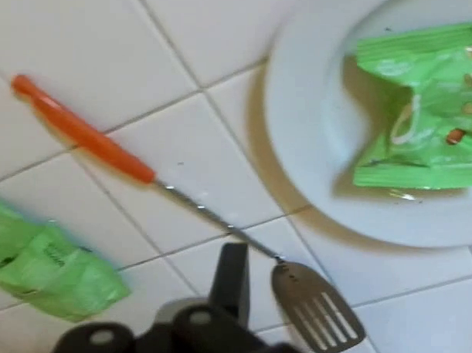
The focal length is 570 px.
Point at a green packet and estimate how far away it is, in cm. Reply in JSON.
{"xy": [442, 67], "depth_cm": 29.7}
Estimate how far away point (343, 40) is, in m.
0.308
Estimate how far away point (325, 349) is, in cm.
49.7
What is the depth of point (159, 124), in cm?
37.2
